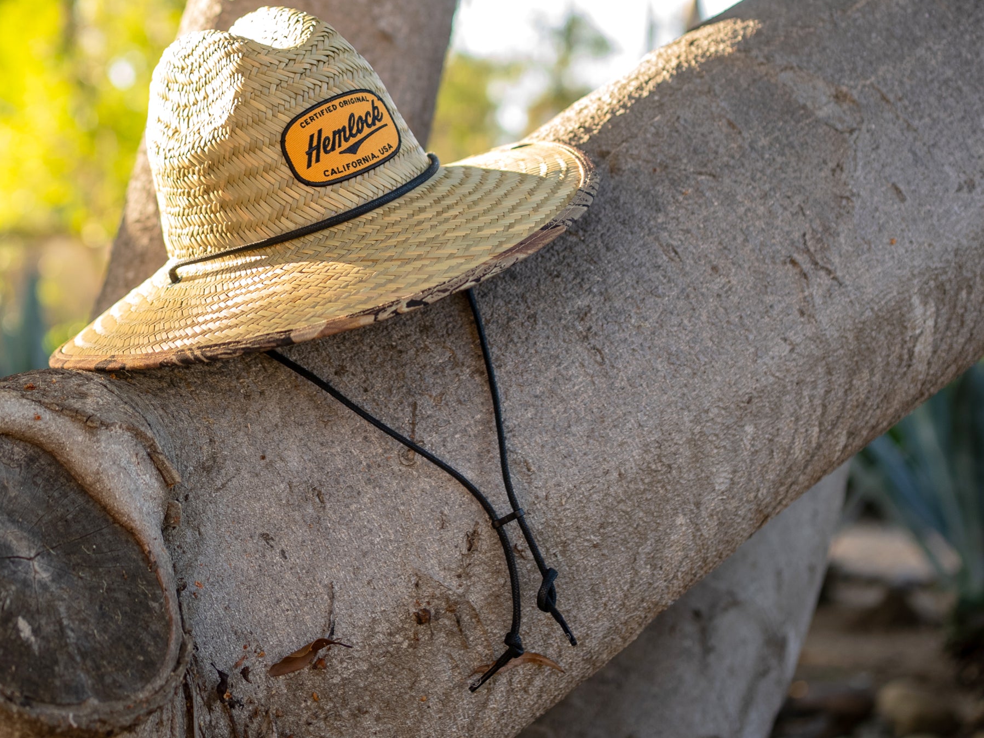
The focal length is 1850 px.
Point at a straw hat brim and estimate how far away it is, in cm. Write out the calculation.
Pixel: (350, 265)
Edge pixels: (52, 365), (591, 180)
Size in the image = √((591 − 52)² + (365 − 180)²) = 570 px
True size ≈ 38.8 cm
Distance from the camera = focal length × true size ÷ size in the image = 1850 × 38.8 ÷ 570 = 125.9 cm
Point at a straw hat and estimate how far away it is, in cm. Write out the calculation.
Pixel: (298, 177)
Edge pixels: (52, 357), (581, 159)
Size in the image = √((581 − 52)² + (357 − 159)²) = 565 px
True size ≈ 40.0 cm
Distance from the camera = focal length × true size ÷ size in the image = 1850 × 40.0 ÷ 565 = 131.0 cm
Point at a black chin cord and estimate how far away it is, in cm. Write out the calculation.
Pixel: (481, 499)
Edge pixels: (278, 351), (569, 644)
Size in the image = √((569 − 278)² + (644 − 351)²) = 413 px
True size ≈ 27.7 cm
Distance from the camera = focal length × true size ÷ size in the image = 1850 × 27.7 ÷ 413 = 124.1 cm
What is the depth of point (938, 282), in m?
1.37
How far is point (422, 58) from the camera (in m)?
1.81
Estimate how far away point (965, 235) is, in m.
1.37
